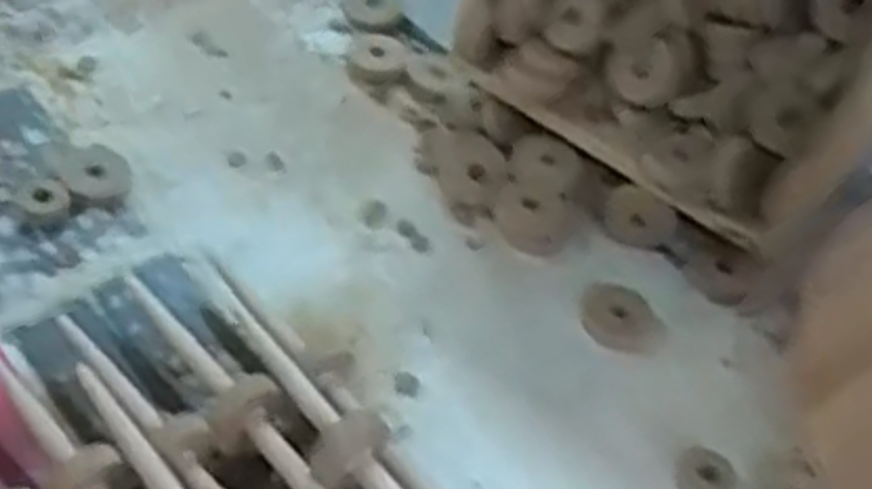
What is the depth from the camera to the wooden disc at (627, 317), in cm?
58.8
